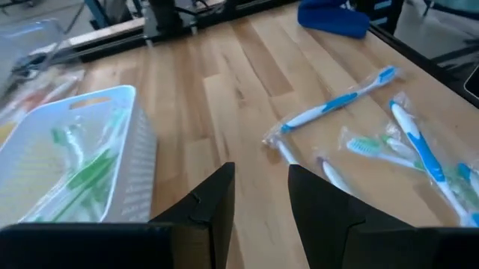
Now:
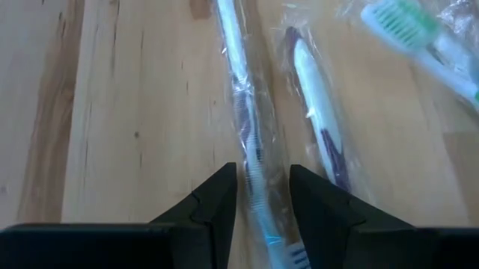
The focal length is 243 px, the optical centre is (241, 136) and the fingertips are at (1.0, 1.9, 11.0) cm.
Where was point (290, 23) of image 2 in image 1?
[317, 155]
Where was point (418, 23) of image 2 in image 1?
[370, 145]
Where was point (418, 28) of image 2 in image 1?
[371, 147]
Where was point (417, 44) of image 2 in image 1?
[375, 152]
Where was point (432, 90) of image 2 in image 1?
[399, 170]
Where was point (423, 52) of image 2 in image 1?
[380, 154]
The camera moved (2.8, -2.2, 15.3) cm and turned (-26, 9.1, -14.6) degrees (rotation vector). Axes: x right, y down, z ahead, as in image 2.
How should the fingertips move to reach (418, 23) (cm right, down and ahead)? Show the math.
Same point in image 1: (370, 145)
Lens distortion: small
Without the rotation = (370, 145) rotated by (26, -9.1, 14.6) degrees = (338, 62)
Parallax in x = 338 - 418 = -80 px
Pixels from centre = 338 - 241 = 97 px
Depth = (focal length * move right - pixels from centre * move ahead) / parallax = (243 * 2.8 - 97 * 15.3) / (-80) = (680.4 - 1484.1) / (-80) = -803.7 / (-80) = 10.0 cm
Right of the camera = (x - centre x) * depth / focal length = (418 - 241) * 10.0 / 243 = 7.3 cm
Down from the camera = (y - centre y) * depth / focal length = (23 - 136) * 10.0 / 243 = -4.7 cm
Offset = (right, down, depth) - fingertips = (7.3, -4.7, 10.0) - (1.0, 1.9, 11.0) = (6.3, -6.6, -1.0) cm
Would closing now pinch that exact spot? no
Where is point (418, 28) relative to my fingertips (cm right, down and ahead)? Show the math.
Same point in image 1: (371, 147)
Lens distortion: small
Without the rotation = (371, 147) rotated by (26, -9.1, 14.6) degrees = (338, 64)
Parallax in x = 338 - 418 = -80 px
Pixels from centre = 338 - 241 = 97 px
Depth = (focal length * move right - pixels from centre * move ahead) / parallax = (243 * 2.8 - 97 * 15.3) / (-80) = (680.4 - 1484.1) / (-80) = -803.7 / (-80) = 10.0 cm
Right of the camera = (x - centre x) * depth / focal length = (418 - 241) * 10.0 / 243 = 7.3 cm
Down from the camera = (y - centre y) * depth / focal length = (28 - 136) * 10.0 / 243 = -4.4 cm
Offset = (right, down, depth) - fingertips = (7.3, -4.4, 10.0) - (1.0, 1.9, 11.0) = (6.3, -6.3, -1.0) cm
Would closing now pinch that exact spot? no
